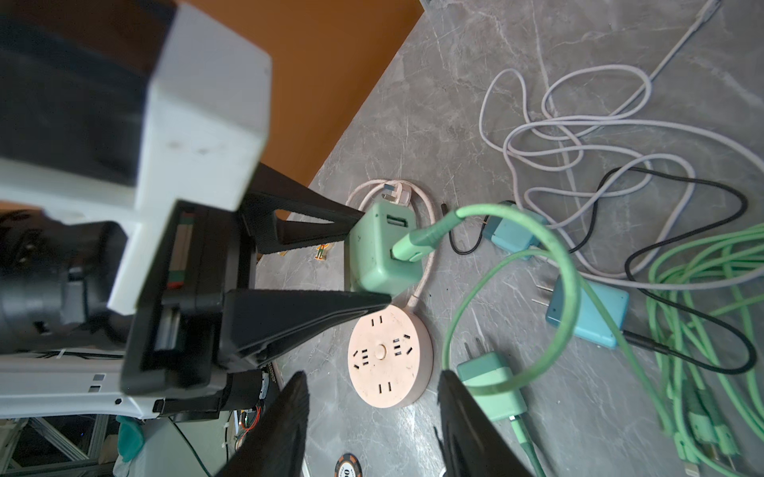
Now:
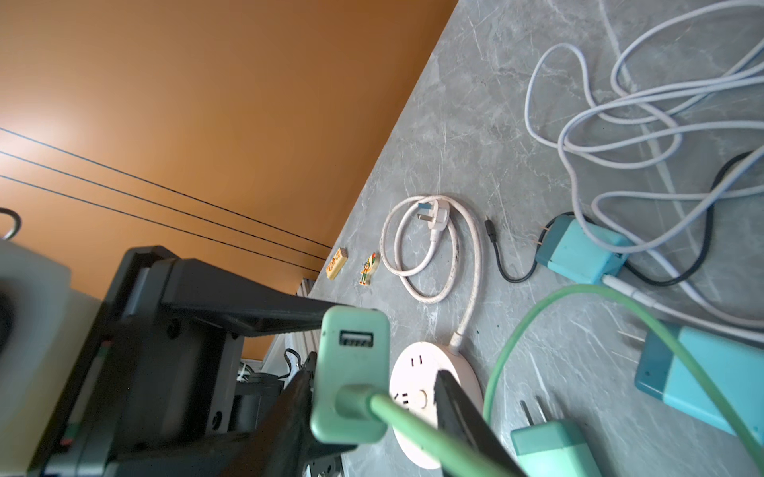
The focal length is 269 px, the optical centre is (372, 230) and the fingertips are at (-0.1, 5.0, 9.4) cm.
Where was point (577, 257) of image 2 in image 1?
[513, 232]
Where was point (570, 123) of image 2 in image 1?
[512, 132]
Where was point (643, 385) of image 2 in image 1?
[550, 318]
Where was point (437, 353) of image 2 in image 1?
[396, 312]
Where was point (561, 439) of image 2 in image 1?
[494, 363]
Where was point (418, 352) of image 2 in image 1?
[378, 313]
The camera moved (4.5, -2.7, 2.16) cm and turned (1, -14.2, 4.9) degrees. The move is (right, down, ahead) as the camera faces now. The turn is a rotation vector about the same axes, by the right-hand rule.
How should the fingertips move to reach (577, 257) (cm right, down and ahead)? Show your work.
Same point in image 1: (513, 232)
Lens distortion: small
With the camera's turn undone = (513, 232) rotated by (-1, 14.2, -4.9) degrees = (613, 220)
Shift in y = 220 - 257 = -37 px
Pixels from centre = 220 - 230 = -10 px
Depth = (focal length × move down - pixels from centre × move ahead) / shift = (269 × (-2.7) - (-10) × 2.16) / (-37) = (-726.3 - (-21.6)) / (-37) = -704.7 / (-37) = 19.0 cm
Right of the camera = (x - centre x) × depth / focal length = (577 - 372) × 19.0 / 269 = 14.5 cm
Down from the camera = (y - centre y) × depth / focal length = (257 - 230) × 19.0 / 269 = 1.9 cm
From the fingertips = (right, down, depth) - fingertips = (14.5, 1.9, 19.0) - (-0.1, 5.0, 9.4) = (14.6, -3.1, 9.6) cm
If I closed now, would that point be between the fingertips? no
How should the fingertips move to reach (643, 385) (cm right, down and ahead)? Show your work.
Same point in image 1: (550, 318)
Lens distortion: small
With the camera's turn undone = (550, 318) rotated by (-1, 14.2, -4.9) degrees = (679, 323)
Shift in y = 323 - 385 = -62 px
Pixels from centre = 323 - 230 = 93 px
Depth = (focal length × move down - pixels from centre × move ahead) / shift = (269 × (-2.7) - 93 × 2.16) / (-62) = (-726.3 - 200.88) / (-62) = -927.18 / (-62) = 15.0 cm
Right of the camera ≈ 15.2 cm
Down from the camera ≈ 8.1 cm
From the fingertips = (right, down, depth) - fingertips = (15.2, 8.1, 15.0) - (-0.1, 5.0, 9.4) = (15.3, 3.1, 5.6) cm
If I closed now, would that point be between the fingertips? no
